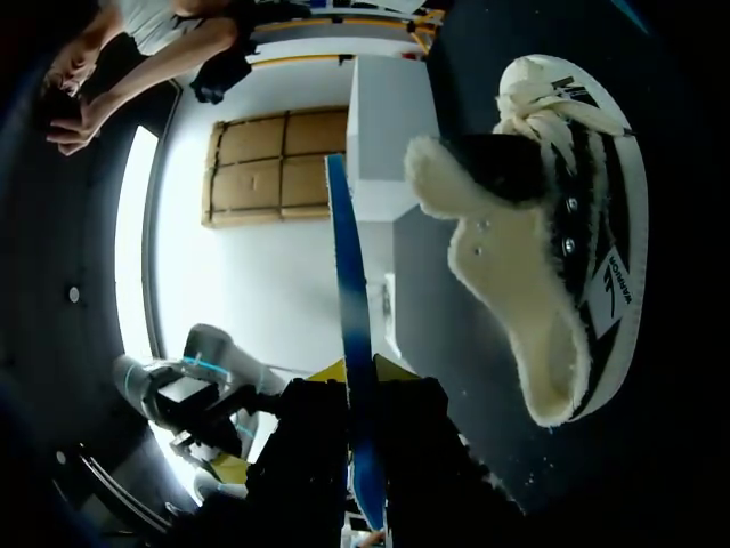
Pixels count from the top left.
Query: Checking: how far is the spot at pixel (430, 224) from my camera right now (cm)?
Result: 43.2 cm
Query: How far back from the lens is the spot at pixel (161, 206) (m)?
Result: 1.445 m
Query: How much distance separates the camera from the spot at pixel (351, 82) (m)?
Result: 1.452 m
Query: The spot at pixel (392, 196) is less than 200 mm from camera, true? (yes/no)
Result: no
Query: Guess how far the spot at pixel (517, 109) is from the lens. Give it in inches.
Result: 3.3 in
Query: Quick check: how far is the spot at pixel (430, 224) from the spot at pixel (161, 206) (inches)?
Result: 84.4 in
